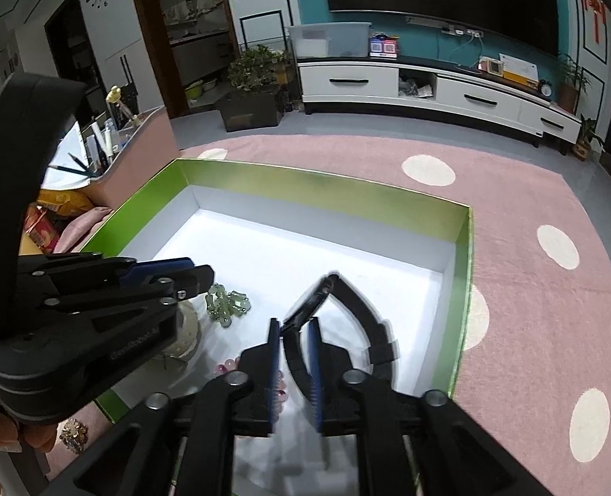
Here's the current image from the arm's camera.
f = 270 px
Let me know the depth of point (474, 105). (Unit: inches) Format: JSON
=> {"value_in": 48.6}
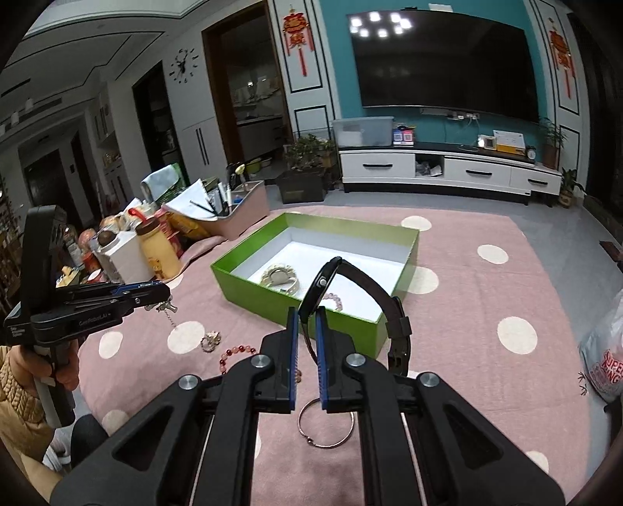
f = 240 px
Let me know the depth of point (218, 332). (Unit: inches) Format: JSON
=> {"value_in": 12.8}
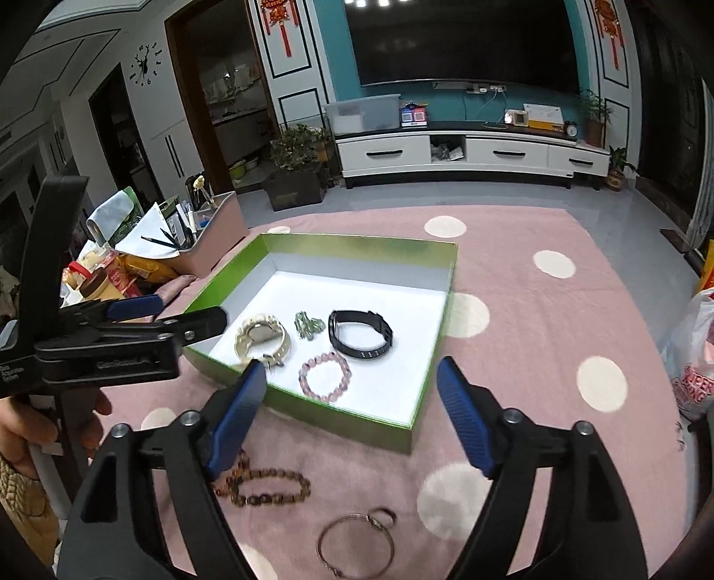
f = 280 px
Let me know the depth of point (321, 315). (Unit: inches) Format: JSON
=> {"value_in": 13.3}
